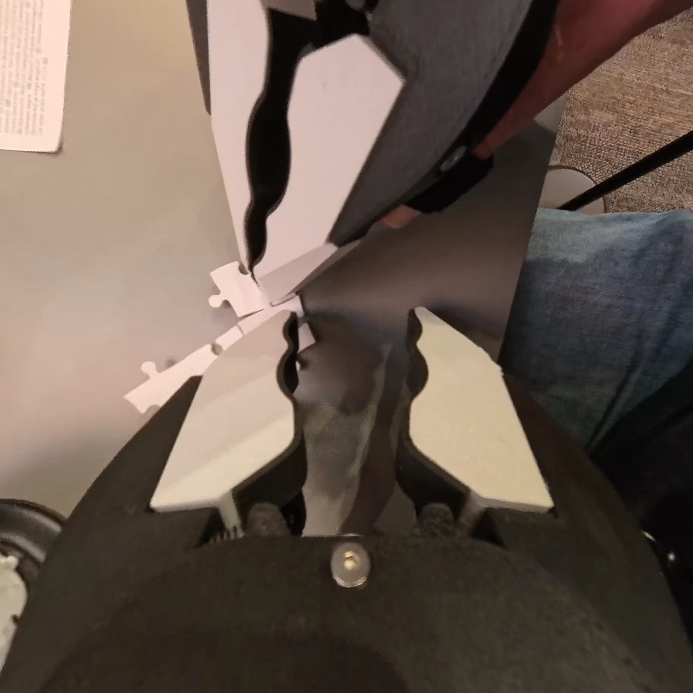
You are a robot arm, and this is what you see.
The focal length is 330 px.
| depth of pixel [13, 492] | 16.0 cm |
| pixel [631, 323] minus pixel [205, 1] depth | 10.0 cm |
| pixel [133, 33] compared to pixel [69, 590], nearer | pixel [69, 590] |
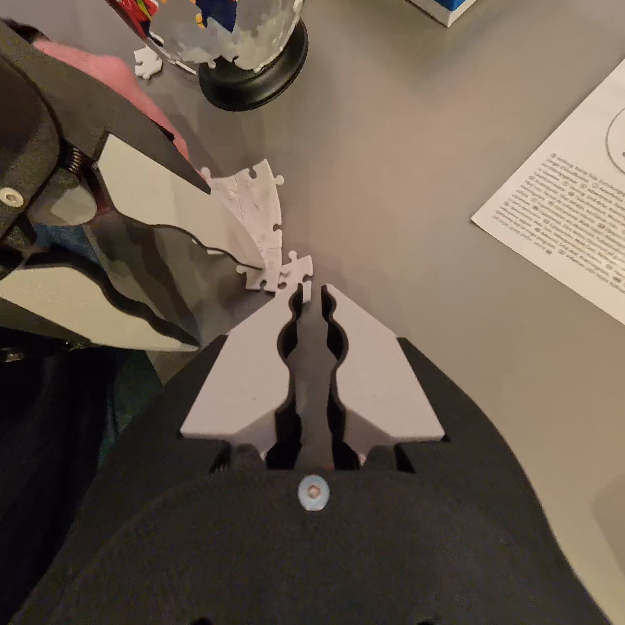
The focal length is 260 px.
| depth of pixel [235, 460] | 5.8 cm |
| pixel [471, 44] minus pixel [569, 534] depth | 4.4 cm |
| pixel [449, 320] compared to pixel [257, 238], nearer | pixel [449, 320] |
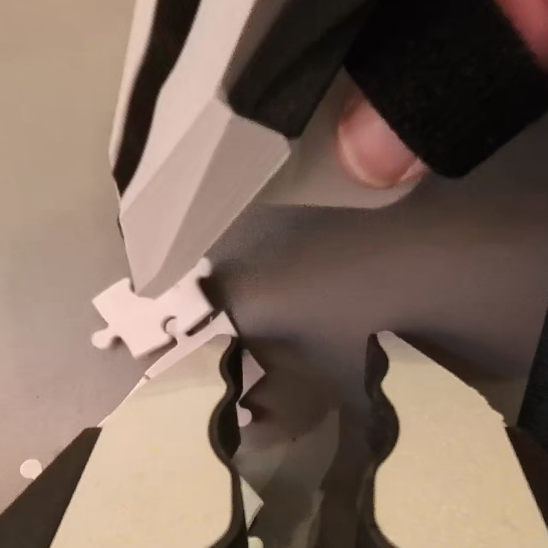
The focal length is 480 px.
| depth of pixel [26, 118] | 16.7 cm |
| pixel [308, 529] minus pixel [445, 168] depth | 4.4 cm |
| pixel [155, 221] compared to pixel [204, 478], nearer | pixel [204, 478] |
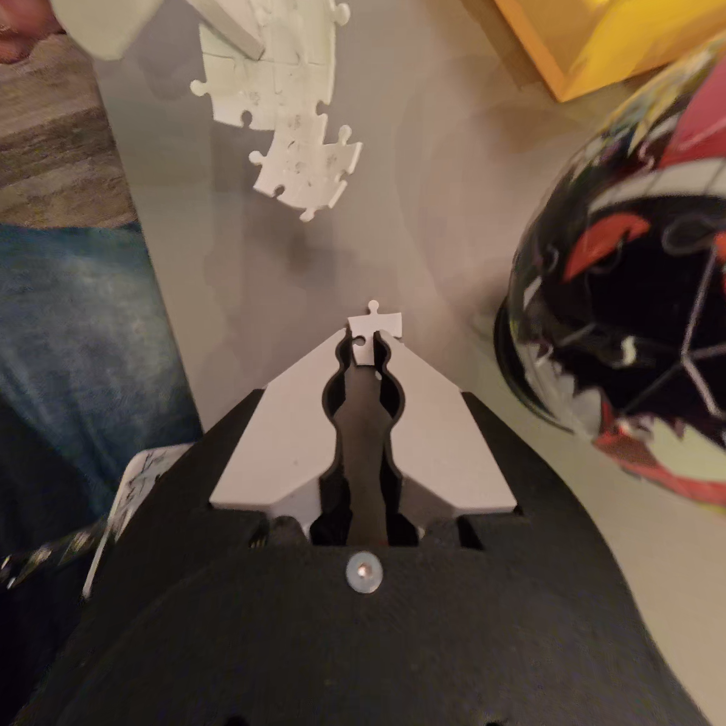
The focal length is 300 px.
| depth of pixel [381, 127] | 17.4 cm |
| pixel [69, 149] minus pixel [466, 293] depth | 82.3 cm |
| pixel [354, 84] compared to pixel [208, 19], nearer | pixel [208, 19] |
